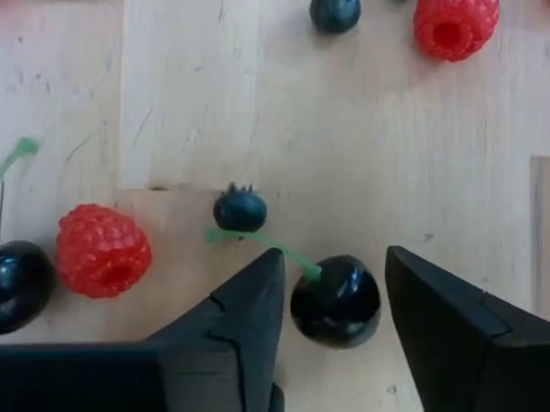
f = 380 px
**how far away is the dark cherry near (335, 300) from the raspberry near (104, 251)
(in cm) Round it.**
6 cm

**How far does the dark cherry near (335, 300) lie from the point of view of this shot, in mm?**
97 mm

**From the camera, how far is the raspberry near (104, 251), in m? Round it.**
0.10 m

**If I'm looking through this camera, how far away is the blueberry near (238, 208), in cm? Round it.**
11 cm

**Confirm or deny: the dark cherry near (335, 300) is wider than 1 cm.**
yes

